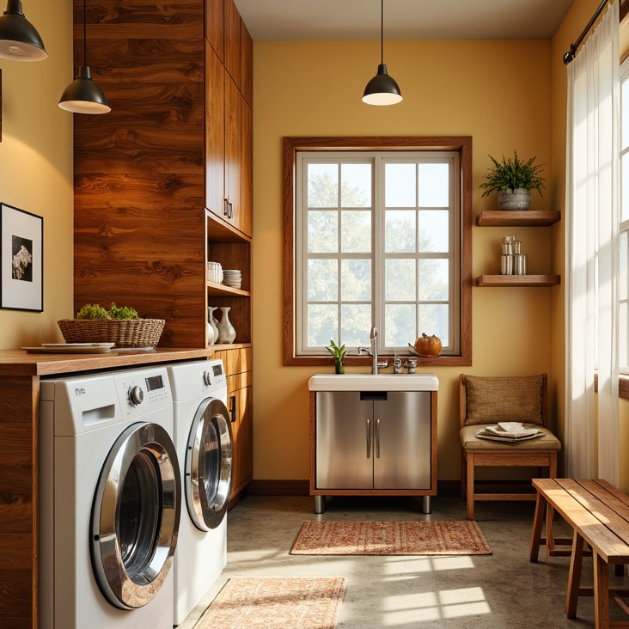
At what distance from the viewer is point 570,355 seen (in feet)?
13.5

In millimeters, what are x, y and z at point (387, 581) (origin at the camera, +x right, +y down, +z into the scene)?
(319, 1162, 3138)

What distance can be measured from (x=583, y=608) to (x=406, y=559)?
924 millimetres

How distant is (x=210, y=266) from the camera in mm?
4119

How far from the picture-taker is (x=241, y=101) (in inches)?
186

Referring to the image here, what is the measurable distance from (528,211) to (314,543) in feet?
7.96

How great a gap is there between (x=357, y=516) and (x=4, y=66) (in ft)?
9.61

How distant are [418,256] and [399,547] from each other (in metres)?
2.15

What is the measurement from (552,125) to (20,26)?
347 centimetres

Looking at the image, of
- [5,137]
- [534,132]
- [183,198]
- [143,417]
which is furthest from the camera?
[534,132]

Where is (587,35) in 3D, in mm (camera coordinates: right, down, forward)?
(1462, -1489, 3983)

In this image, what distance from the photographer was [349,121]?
16.6ft

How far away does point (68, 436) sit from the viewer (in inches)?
70.1

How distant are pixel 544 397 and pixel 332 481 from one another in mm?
1477

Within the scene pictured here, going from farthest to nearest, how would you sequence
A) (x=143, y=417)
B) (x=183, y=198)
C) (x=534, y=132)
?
(x=534, y=132) > (x=183, y=198) > (x=143, y=417)

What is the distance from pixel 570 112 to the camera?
13.8 ft

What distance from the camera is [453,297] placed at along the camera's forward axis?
505 cm

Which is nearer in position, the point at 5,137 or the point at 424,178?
the point at 5,137

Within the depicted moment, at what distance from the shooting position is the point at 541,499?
10.9ft

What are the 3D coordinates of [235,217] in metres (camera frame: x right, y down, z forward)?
(-0.47, -0.57, 4.46)

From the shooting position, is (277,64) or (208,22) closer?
(208,22)

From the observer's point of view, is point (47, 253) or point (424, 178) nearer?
point (47, 253)

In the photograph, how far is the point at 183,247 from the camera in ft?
12.5
